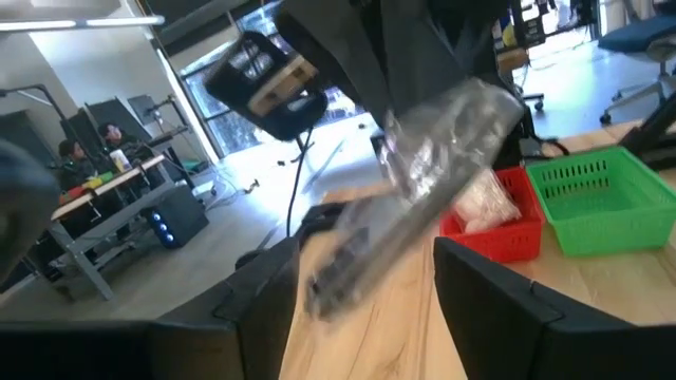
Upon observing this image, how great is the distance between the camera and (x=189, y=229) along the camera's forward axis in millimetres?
3593

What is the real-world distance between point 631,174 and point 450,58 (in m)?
0.447

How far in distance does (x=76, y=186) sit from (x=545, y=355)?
4004mm

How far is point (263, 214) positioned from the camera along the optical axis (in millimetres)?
3464

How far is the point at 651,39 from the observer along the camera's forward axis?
2107mm

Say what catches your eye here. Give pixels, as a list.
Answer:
- clear wrapper [444, 158]

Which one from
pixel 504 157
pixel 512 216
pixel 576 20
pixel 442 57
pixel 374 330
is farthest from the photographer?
pixel 576 20

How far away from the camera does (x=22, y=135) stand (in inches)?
133.63

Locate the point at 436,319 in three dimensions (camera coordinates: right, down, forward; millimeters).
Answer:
(106, 138, 374)

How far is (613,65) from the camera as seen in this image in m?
3.269

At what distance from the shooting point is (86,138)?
3.416m

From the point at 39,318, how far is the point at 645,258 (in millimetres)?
4292

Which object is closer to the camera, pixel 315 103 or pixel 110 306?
pixel 315 103

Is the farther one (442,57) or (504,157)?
(504,157)

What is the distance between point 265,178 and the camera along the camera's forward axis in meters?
4.527

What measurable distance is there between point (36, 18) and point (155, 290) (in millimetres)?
3367

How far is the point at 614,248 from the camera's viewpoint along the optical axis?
357 millimetres

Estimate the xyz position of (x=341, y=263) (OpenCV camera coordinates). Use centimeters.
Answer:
(0.0, 1.8, 8.6)
